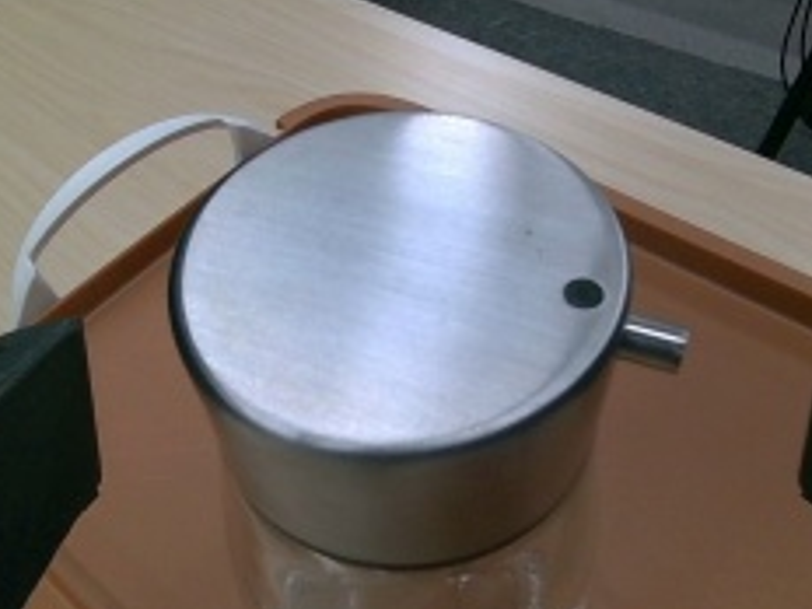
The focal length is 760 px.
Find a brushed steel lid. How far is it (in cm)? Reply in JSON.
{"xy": [400, 299], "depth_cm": 8.1}
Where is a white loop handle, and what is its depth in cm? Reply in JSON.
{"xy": [113, 169], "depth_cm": 21.2}
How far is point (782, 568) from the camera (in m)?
0.16
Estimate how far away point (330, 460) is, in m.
0.07
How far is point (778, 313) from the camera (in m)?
0.20
